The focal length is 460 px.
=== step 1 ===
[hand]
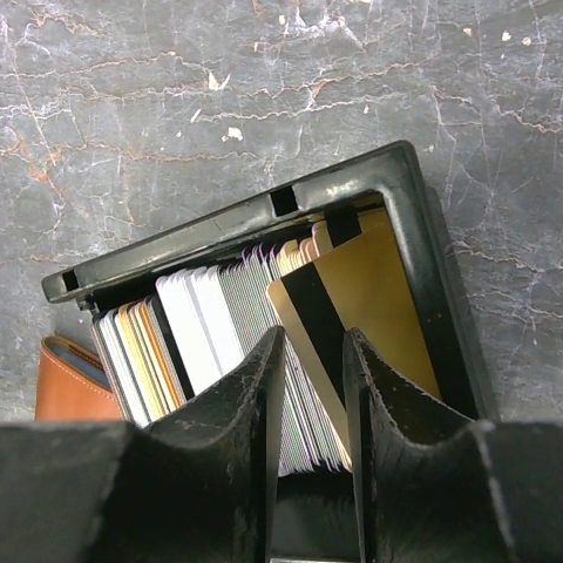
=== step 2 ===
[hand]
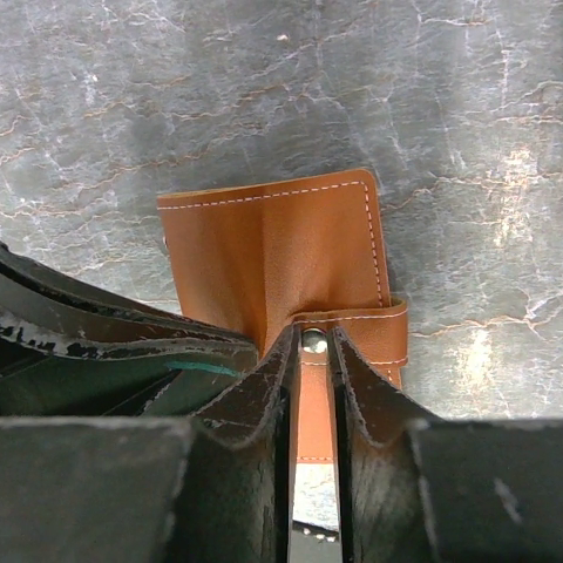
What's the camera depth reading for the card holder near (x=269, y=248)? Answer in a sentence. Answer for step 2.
I'd say 5.9 in.
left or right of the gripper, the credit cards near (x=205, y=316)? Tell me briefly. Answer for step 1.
Left, judging by the image.
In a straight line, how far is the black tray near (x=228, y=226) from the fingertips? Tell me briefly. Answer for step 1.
1.8 in away.
